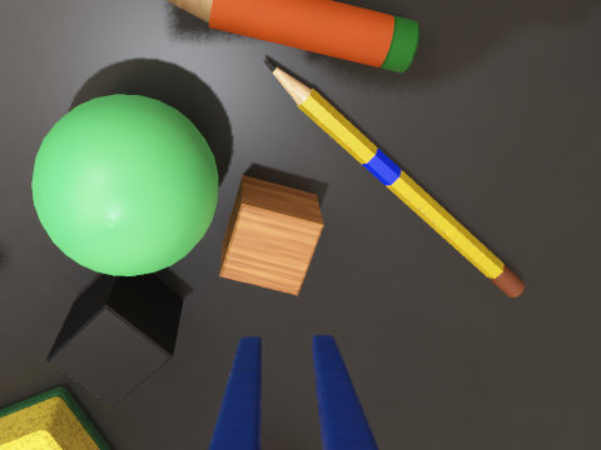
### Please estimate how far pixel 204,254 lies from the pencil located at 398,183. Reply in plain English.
Looks like 85 millimetres.

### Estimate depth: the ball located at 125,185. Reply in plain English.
188 millimetres, roughly.

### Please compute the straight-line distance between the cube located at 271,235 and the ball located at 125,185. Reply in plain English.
I'd say 61 millimetres.

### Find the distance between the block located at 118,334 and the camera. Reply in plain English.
Close to 229 millimetres.

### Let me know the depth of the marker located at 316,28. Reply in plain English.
213 millimetres.

